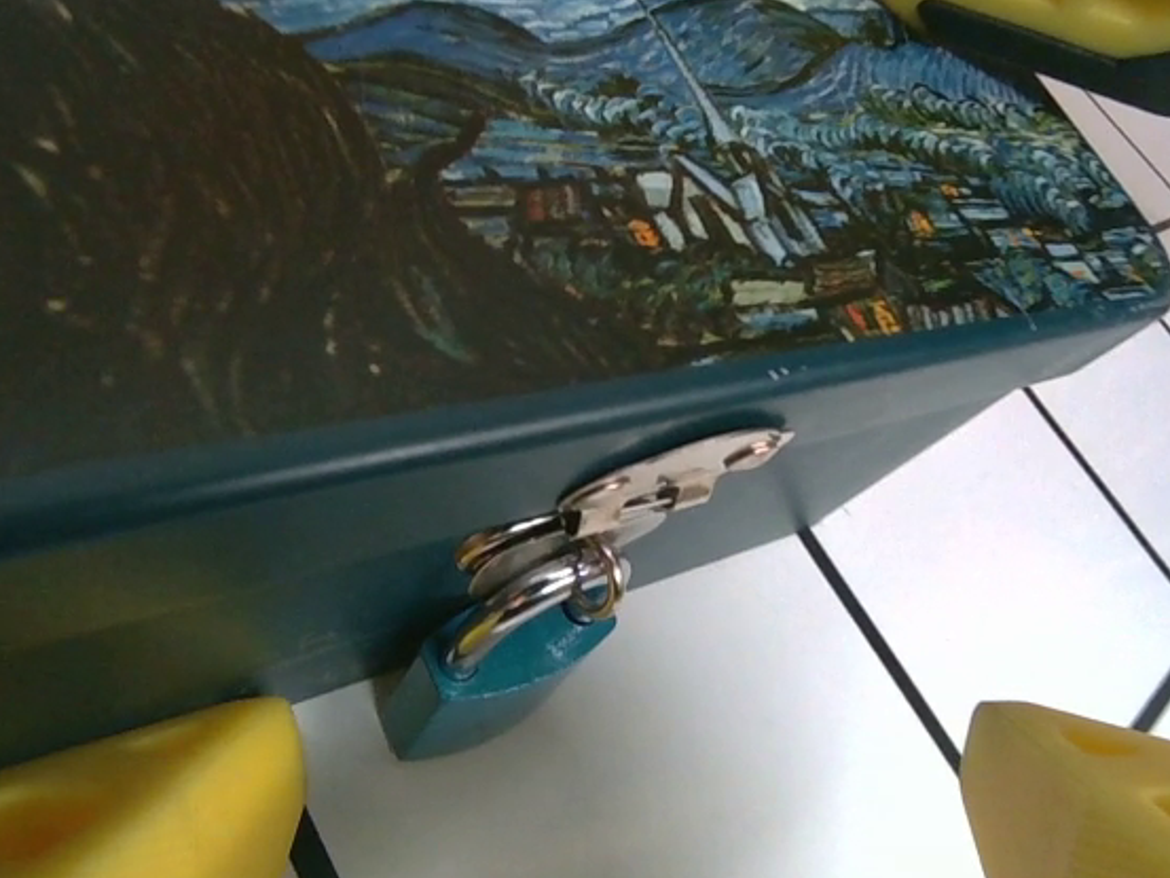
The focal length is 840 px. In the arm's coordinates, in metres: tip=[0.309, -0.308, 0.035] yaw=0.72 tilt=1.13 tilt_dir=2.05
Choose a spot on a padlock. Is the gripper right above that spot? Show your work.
Padlock: pixel (494, 673)
Going straight down, the gripper lands at: (539, 789)
Error right in the image ≈ -0.017 m
Error up in the image ≈ 0.005 m
Image right, in the arm's axes = (cos(yaw), sin(yaw)) = (cos(0.72), sin(0.72)) = (0.752, 0.659)
Image up, in the arm's axes = (-sin(yaw), cos(yaw)) = (-0.659, 0.752)
Move = error right × image right + error up × image up = -0.017 × (0.752, 0.659) + 0.005 × (-0.659, 0.752) = (-0.016, -0.007) m
New position = tip + move = (0.309, -0.308) + (-0.016, -0.007) = (0.293, -0.315) m
Length of the move = √((-0.016)² + (-0.007)²) = 0.017 m
Lined up (within 0.02 m)? 0.017 < 0.02, so yes
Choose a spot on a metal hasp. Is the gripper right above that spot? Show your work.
Metal hasp: pixel (667, 483)
Going straight down, the gripper lands at: (539, 789)
Error right in the image ≈ -0.012 m, after correcting for the viewing angle (in raw pixels, the point is right of the landing spot)
Error up in the image ≈ 0.013 m
Image right, in the arm's axes = (cos(yaw), sin(yaw)) = (cos(0.72), sin(0.72)) = (0.752, 0.659)
Image up, in the arm's axes = (-sin(yaw), cos(yaw)) = (-0.659, 0.752)
Move = error right × image right + error up × image up = -0.012 × (0.752, 0.659) + 0.013 × (-0.659, 0.752) = (-0.018, 0.002) m
New position = tip + move = (0.309, -0.308) + (-0.018, 0.002) = (0.291, -0.306) m
Length of the move = √((-0.018)² + 0.002²) = 0.018 m
Lined up (within 0.02 m)? 0.018 < 0.02, so yes
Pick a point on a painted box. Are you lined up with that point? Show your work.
Painted box: pixel (373, 242)
Going straight down, the gripper lands at: (539, 789)
Error right in the image ≈ -0.042 m
Error up in the image ≈ 0.018 m
Image right, in the arm's axes = (cos(yaw), sin(yaw)) = (cos(0.72), sin(0.72)) = (0.752, 0.659)
Image up, in the arm's axes = (-sin(yaw), cos(yaw)) = (-0.659, 0.752)
Move = error right × image right + error up × image up = -0.042 × (0.752, 0.659) + 0.018 × (-0.659, 0.752) = (-0.043, -0.014) m
New position = tip + move = (0.309, -0.308) + (-0.043, -0.014) = (0.266, -0.322) m
Length of the move = √((-0.043)² + (-0.014)²) = 0.045 m
Lined up (within 0.02 m)? 0.045 ≥ 0.02, so no
